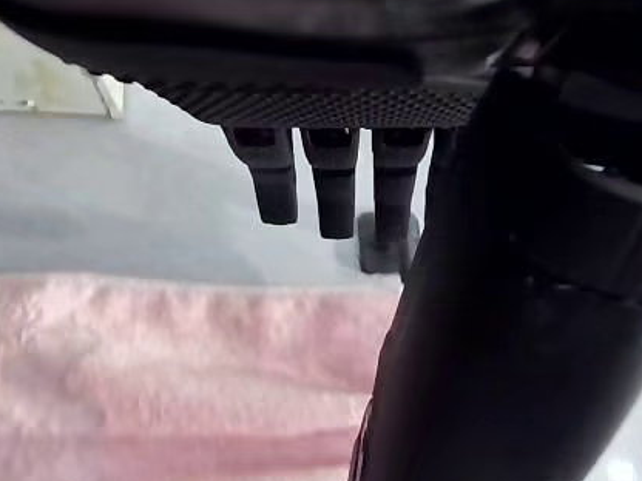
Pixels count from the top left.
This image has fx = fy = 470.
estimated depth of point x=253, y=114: 7.9 cm.
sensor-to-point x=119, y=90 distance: 44.8 cm.
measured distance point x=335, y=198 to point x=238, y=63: 10.9 cm.
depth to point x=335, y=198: 16.6 cm.
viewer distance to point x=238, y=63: 5.8 cm.
